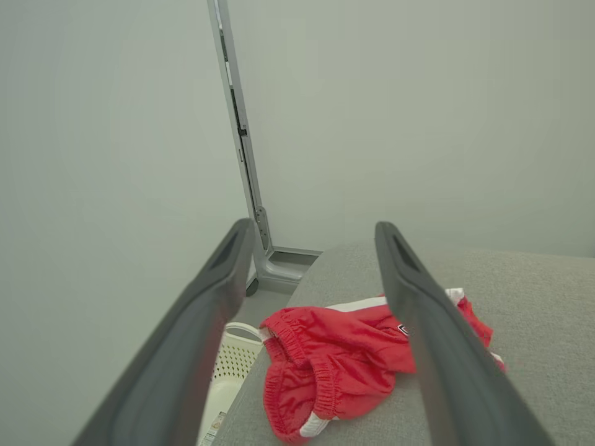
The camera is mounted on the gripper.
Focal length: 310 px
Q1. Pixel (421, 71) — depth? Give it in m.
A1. About 0.680 m

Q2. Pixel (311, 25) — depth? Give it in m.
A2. About 0.712 m

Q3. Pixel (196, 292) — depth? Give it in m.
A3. About 0.075 m

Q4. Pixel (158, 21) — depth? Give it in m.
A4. About 0.539 m

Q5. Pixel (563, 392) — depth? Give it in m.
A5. About 0.264 m

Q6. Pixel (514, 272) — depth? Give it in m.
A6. About 0.413 m

